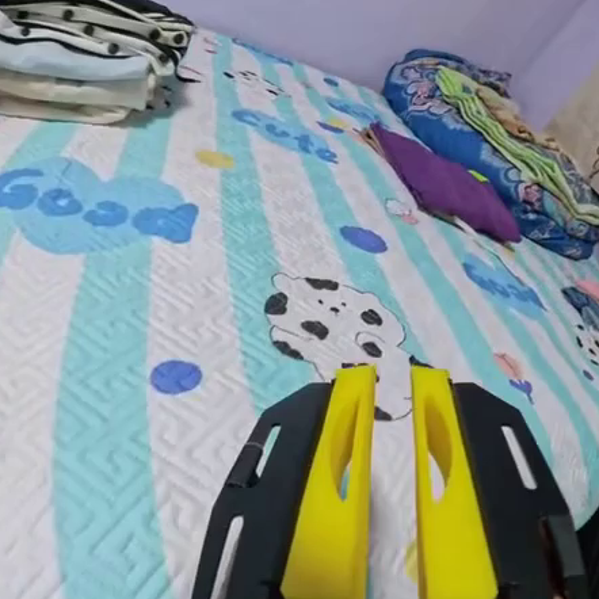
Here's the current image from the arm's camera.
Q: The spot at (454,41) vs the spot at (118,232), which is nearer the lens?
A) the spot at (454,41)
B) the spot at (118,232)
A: B
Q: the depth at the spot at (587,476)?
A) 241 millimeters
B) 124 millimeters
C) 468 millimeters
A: C
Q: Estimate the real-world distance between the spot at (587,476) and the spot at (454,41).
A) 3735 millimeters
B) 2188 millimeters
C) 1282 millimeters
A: B
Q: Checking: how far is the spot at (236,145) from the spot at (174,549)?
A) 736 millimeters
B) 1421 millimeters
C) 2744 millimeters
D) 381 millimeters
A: A
